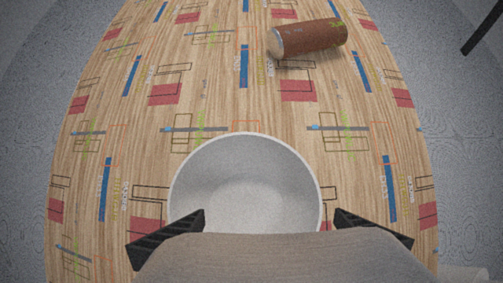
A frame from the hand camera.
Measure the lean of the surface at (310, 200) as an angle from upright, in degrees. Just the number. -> 12
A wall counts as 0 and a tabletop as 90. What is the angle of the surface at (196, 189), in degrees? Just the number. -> 32
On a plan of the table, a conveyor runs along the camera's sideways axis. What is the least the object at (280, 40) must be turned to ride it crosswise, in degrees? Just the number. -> 70
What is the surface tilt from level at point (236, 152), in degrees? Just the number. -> 66
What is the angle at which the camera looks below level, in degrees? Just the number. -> 69
